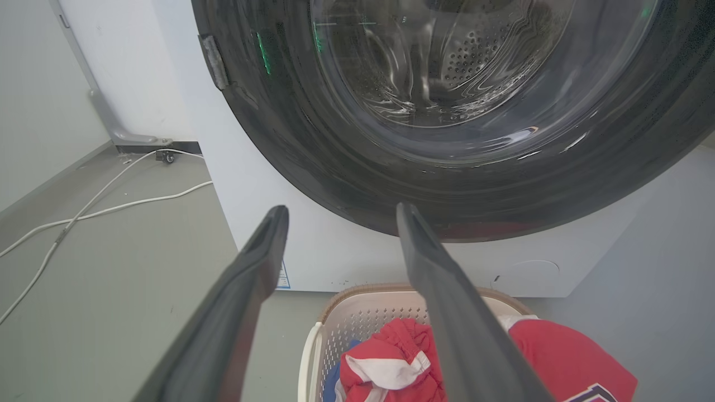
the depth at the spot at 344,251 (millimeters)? 444 mm
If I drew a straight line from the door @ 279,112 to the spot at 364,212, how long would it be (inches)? 6.0 in
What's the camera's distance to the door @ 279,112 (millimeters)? 276 mm
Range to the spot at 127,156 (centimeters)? 101.1 cm
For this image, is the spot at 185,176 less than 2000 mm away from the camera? yes
